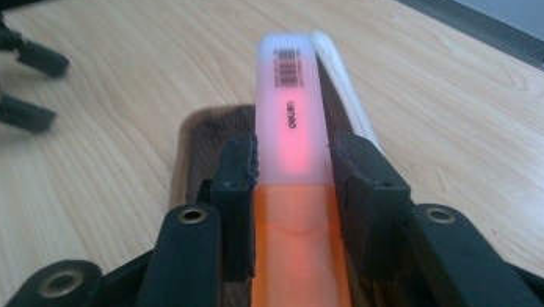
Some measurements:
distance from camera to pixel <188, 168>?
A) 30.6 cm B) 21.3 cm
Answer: B)
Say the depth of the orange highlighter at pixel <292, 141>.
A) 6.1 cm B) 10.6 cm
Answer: B)
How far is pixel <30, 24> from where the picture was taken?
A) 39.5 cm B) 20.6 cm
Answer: A)
